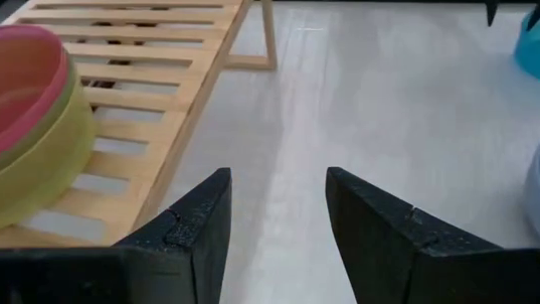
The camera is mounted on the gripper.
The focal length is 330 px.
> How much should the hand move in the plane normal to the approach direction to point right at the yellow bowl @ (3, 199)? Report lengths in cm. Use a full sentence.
To line the gripper up with the yellow bowl @ (3, 199) in its own frame, it should move 13.5 centimetres left and 3.5 centimetres down.
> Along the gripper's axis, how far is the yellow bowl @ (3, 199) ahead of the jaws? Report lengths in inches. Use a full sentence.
The axial distance from the jaws to the yellow bowl @ (3, 199) is 1.7 inches.
